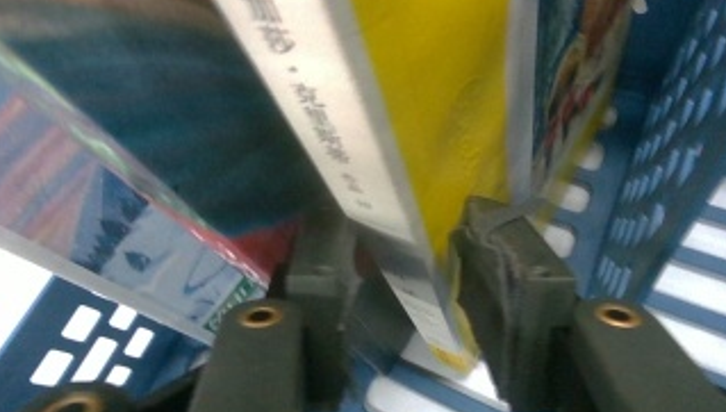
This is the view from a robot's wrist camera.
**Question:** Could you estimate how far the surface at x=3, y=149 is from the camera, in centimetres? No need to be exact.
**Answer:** 12 cm.

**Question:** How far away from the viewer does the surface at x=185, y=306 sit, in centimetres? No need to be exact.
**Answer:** 19 cm.

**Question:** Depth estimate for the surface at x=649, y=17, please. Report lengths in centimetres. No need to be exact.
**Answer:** 20 cm.

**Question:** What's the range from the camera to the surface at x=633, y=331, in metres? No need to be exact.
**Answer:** 0.06 m.

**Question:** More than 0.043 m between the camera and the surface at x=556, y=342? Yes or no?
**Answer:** Yes.

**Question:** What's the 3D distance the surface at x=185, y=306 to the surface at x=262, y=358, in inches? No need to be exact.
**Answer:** 6 in.

